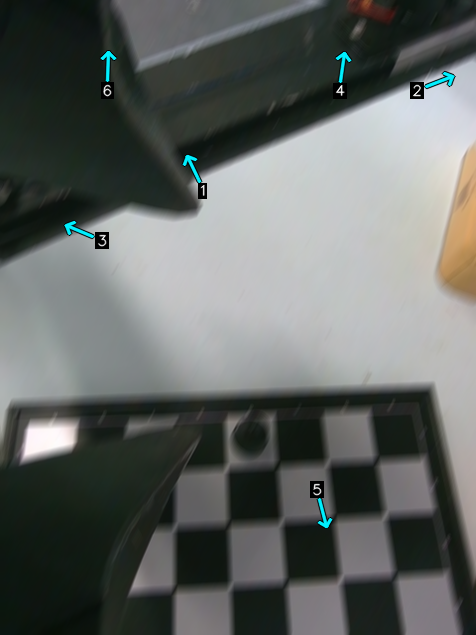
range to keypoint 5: 256 millimetres
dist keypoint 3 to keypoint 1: 140 millimetres
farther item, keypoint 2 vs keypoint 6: keypoint 2
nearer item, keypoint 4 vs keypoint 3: keypoint 3
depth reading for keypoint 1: 398 millimetres
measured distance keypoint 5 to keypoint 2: 500 millimetres
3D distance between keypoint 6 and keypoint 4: 489 millimetres
